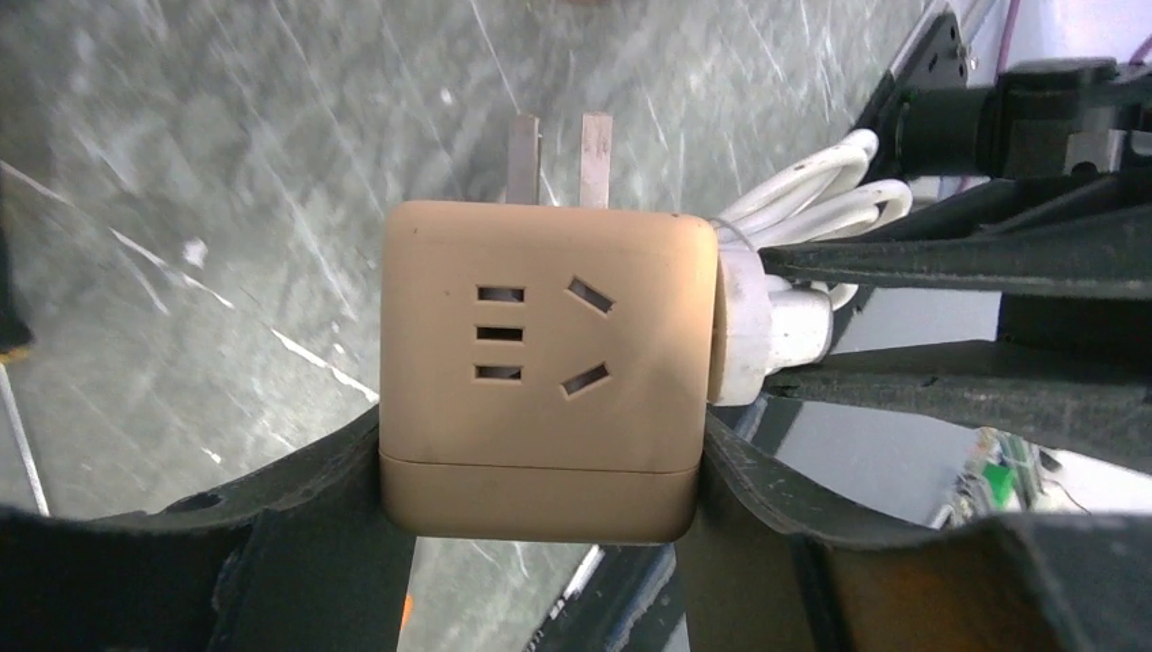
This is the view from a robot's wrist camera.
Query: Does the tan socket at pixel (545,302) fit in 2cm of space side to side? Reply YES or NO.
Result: NO.
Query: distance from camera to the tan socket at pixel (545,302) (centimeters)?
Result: 8.9cm.
